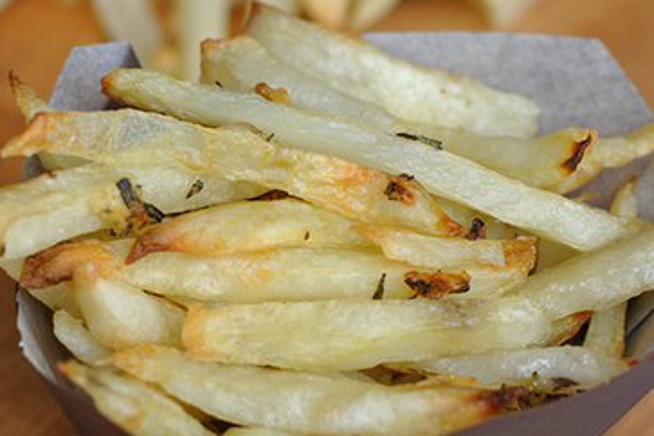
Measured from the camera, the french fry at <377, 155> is 25.1 cm away.
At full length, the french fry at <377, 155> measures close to 8.2 cm.
